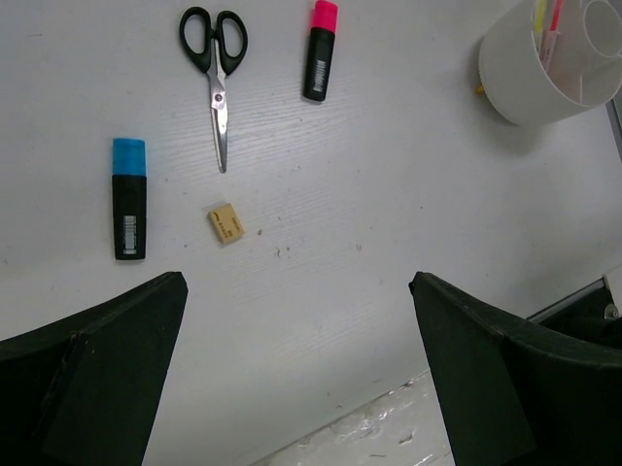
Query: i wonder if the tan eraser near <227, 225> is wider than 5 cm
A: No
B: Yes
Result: A
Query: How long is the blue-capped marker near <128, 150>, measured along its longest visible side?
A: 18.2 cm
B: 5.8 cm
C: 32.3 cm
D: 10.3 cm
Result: D
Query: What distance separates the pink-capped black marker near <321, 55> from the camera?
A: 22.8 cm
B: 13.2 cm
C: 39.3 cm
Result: C
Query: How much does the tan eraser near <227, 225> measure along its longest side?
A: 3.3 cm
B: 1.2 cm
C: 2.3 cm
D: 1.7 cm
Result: A
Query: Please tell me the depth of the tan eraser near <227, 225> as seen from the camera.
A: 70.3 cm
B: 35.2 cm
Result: B
